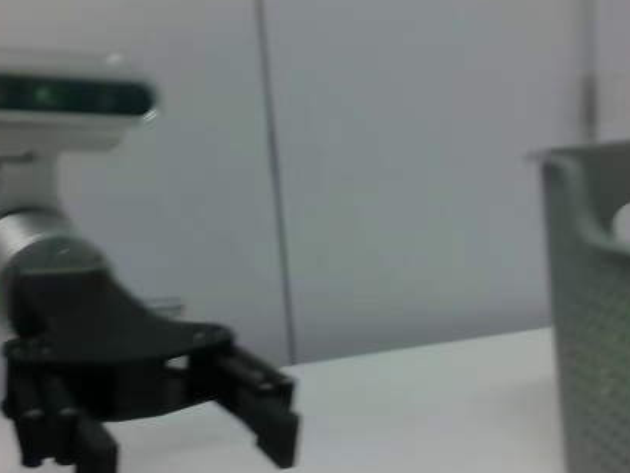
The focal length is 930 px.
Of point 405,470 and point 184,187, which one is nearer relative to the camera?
point 405,470

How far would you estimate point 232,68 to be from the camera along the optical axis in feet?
2.797

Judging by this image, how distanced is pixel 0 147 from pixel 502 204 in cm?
55.3

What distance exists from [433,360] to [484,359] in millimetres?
43

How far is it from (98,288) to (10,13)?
1.427 feet

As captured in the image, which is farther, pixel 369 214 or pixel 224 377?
pixel 369 214

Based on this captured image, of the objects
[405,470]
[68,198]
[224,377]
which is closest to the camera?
[224,377]

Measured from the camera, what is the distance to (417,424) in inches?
26.70

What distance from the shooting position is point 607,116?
2.900 ft

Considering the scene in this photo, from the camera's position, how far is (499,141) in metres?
0.905

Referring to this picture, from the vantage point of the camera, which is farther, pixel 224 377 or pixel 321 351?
pixel 321 351

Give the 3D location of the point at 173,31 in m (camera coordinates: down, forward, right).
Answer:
(-0.184, 0.837, -0.127)

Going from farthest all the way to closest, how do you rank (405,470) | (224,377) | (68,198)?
(68,198) > (405,470) > (224,377)

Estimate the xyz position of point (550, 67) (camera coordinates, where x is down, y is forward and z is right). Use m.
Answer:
(-0.158, 0.895, 0.219)

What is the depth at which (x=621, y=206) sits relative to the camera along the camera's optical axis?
57.6 centimetres

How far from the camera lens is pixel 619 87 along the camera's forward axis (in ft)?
2.839

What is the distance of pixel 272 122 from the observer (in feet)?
2.850

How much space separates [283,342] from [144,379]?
0.497m

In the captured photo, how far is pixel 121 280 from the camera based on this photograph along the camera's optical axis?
0.875 metres

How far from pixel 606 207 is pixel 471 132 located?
0.337 metres

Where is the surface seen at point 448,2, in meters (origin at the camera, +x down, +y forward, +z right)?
(-0.214, 0.870, 0.122)

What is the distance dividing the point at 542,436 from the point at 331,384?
19.4 centimetres

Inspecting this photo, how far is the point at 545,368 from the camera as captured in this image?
0.784 m
